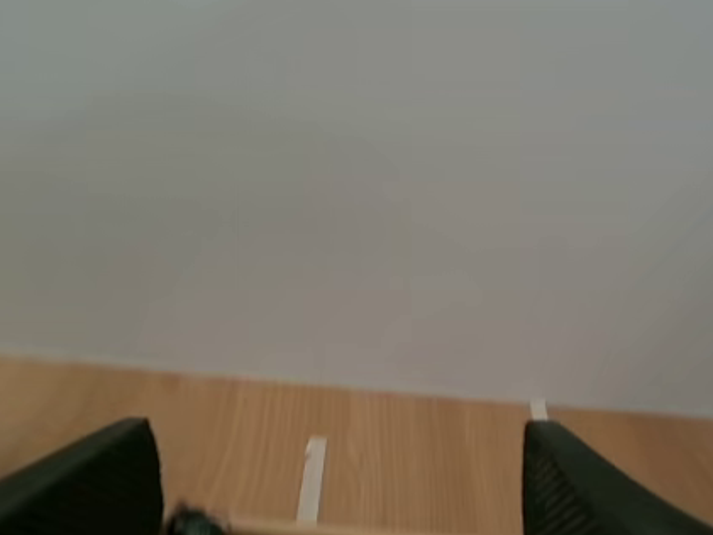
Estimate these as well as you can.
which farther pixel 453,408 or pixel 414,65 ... pixel 453,408
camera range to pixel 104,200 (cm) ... 43.9
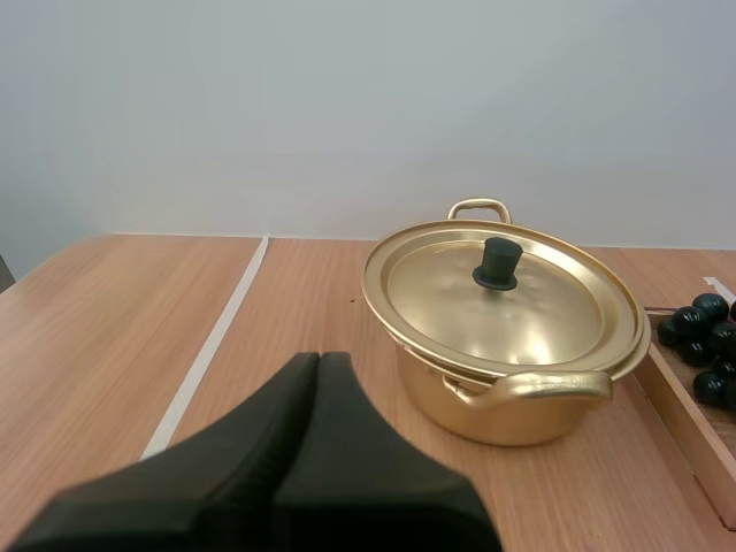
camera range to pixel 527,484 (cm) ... 24.6
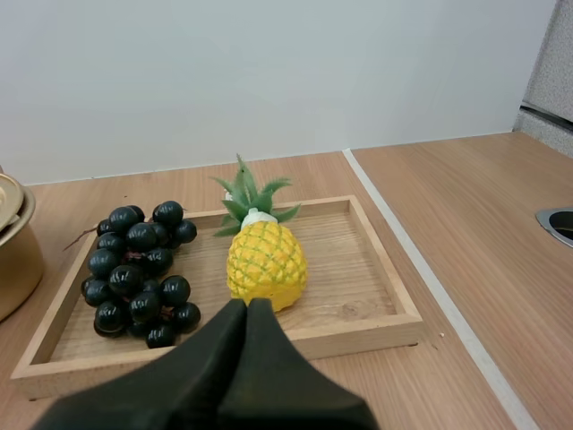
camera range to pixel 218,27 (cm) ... 38.4
